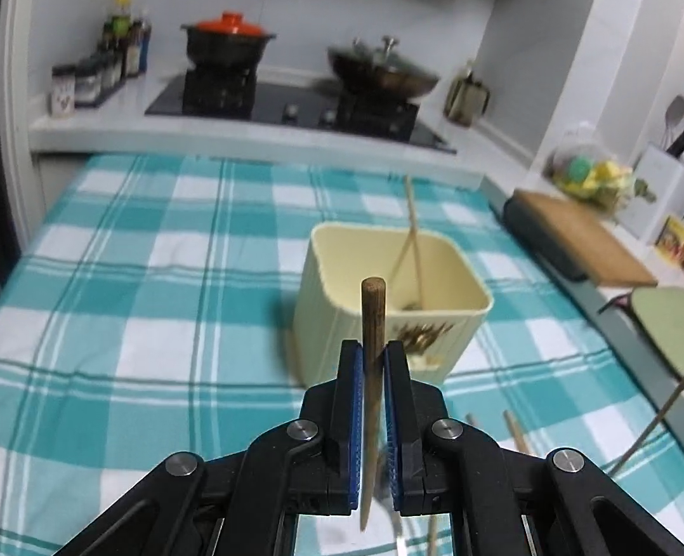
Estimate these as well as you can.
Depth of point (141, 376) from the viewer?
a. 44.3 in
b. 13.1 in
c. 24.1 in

b

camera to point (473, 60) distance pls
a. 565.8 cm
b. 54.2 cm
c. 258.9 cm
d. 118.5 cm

d

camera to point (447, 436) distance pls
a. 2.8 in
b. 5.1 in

a

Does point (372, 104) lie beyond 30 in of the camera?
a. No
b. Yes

b

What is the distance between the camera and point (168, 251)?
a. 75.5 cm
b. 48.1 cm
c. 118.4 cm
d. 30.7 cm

b

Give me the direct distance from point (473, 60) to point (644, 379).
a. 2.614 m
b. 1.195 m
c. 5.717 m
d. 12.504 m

b

